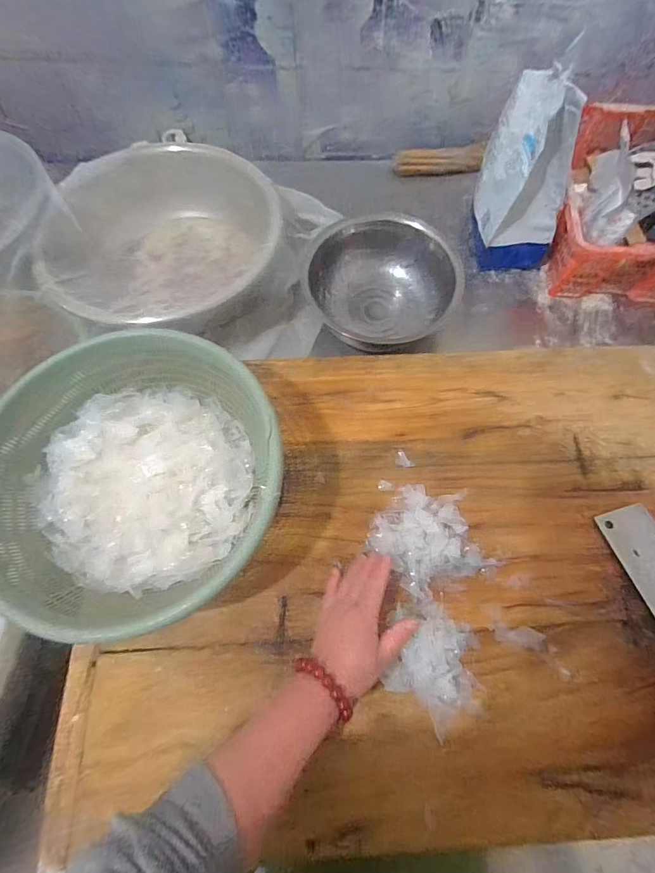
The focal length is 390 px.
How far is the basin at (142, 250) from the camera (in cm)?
66.8
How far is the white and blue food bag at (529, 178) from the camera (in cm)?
66.8
